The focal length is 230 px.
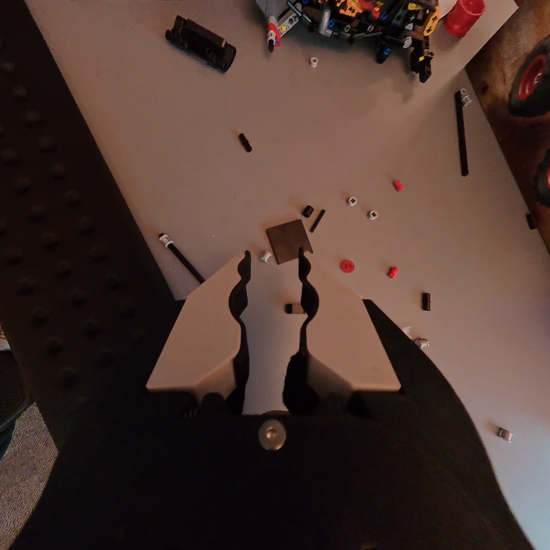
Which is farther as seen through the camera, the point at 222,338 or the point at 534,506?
the point at 534,506

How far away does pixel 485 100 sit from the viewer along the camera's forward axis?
0.24 meters

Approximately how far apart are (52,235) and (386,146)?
28.7 cm

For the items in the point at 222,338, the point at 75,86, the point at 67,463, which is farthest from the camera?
the point at 75,86

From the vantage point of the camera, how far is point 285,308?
0.626 feet

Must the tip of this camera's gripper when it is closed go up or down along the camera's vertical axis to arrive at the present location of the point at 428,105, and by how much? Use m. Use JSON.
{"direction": "up", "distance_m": 0.161}

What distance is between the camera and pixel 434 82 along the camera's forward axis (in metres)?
0.25

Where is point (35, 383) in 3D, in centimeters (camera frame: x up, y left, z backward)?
(-6.7, 14.8, -14.2)

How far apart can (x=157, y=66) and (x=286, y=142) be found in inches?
5.12

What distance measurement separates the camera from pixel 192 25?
0.20 metres

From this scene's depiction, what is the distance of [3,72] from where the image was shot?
16.4 centimetres

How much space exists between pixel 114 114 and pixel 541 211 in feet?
1.34

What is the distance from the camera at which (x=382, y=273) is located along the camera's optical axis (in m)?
0.21

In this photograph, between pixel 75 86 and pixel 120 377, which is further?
pixel 75 86

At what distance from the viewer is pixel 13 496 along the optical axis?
27.89 inches

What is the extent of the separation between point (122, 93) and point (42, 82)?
0.05m

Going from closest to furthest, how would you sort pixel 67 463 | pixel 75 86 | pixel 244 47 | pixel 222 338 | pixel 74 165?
pixel 67 463, pixel 222 338, pixel 74 165, pixel 75 86, pixel 244 47

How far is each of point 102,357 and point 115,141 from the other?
0.553 ft

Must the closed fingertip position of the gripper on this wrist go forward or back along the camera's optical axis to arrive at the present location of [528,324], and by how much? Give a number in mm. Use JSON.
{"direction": "forward", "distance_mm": 68}

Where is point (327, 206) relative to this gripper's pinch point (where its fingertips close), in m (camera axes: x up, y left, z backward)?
(0.048, -0.047, -0.057)

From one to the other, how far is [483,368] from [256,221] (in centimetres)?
24.2

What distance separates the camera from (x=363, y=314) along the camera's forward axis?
0.09 metres

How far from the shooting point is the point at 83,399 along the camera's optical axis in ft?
0.47

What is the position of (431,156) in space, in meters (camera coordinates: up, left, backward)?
(0.119, -0.158, -0.232)

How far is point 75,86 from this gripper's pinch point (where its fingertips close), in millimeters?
221

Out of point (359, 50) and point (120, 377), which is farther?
point (359, 50)

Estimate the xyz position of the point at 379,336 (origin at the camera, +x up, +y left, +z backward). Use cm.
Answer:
(-2.1, -3.5, -7.8)
